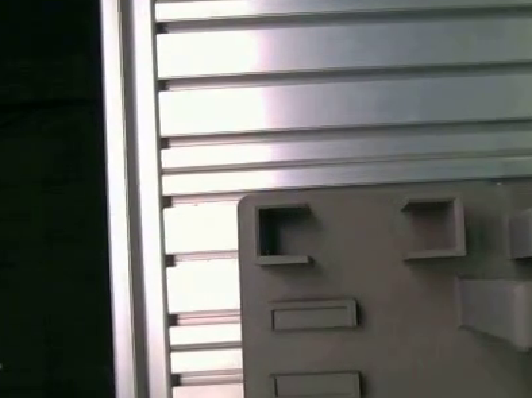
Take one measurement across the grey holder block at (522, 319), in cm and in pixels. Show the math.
Real span ≈ 2.8 cm
Edges: (522, 281), (522, 351)
Span in the image = 351 - 281 = 70 px
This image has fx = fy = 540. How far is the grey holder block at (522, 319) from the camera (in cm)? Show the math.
Depth = focal length × real span / span in the image = 540 × 2.8 / 70 = 21.6 cm
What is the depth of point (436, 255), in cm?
31.6
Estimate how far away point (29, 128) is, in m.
1.186
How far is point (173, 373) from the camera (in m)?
0.357
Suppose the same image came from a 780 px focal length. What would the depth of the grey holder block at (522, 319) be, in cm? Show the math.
Depth = focal length × real span / span in the image = 780 × 2.8 / 70 = 31.2 cm
